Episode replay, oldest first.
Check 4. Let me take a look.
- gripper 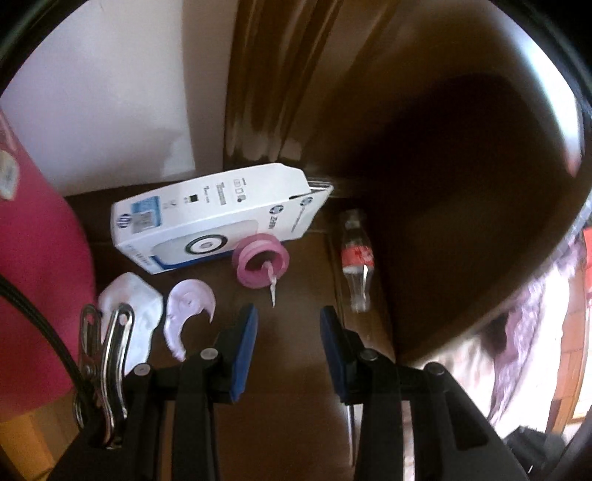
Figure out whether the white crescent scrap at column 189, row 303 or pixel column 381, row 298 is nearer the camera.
The white crescent scrap at column 189, row 303 sits closer.
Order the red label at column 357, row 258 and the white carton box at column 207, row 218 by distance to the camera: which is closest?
The nearer one is the white carton box.
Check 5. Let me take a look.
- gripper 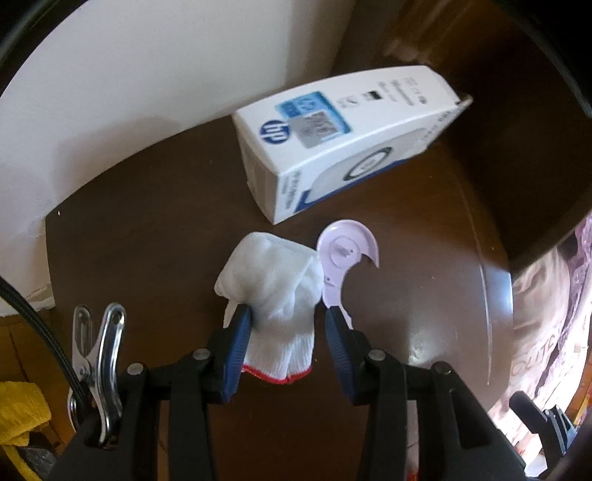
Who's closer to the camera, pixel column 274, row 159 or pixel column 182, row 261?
Closer: pixel column 274, row 159
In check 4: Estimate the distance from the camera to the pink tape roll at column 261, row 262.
About 20.2 centimetres.
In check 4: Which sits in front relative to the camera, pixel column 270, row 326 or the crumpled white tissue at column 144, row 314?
The nearer one is the crumpled white tissue at column 144, row 314.
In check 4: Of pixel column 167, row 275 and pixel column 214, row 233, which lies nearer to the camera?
The nearer one is pixel column 214, row 233.
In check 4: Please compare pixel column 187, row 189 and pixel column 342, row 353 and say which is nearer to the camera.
Closer: pixel column 342, row 353
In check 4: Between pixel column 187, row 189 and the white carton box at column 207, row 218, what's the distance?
2.8 centimetres
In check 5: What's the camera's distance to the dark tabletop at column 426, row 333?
15.1 centimetres from the camera.
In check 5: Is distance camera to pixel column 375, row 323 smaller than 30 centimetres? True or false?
true
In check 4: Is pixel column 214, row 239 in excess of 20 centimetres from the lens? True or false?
false
